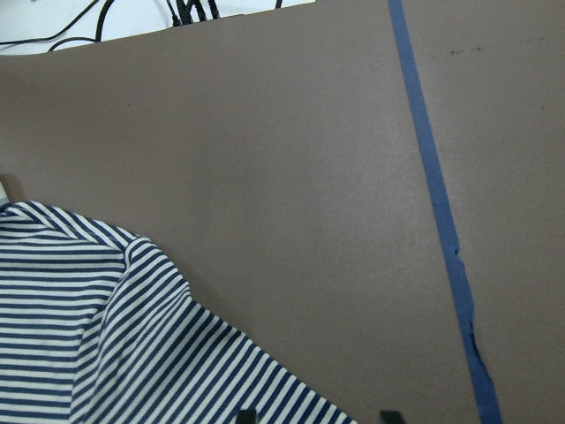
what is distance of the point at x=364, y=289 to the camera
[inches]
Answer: Approximately 9.2in.
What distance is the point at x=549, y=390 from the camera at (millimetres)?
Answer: Approximately 199mm.
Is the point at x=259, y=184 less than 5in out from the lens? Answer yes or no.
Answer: No.
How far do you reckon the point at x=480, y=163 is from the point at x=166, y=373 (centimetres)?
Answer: Approximately 22.5cm.
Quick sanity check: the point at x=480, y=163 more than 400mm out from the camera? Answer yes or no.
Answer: No.
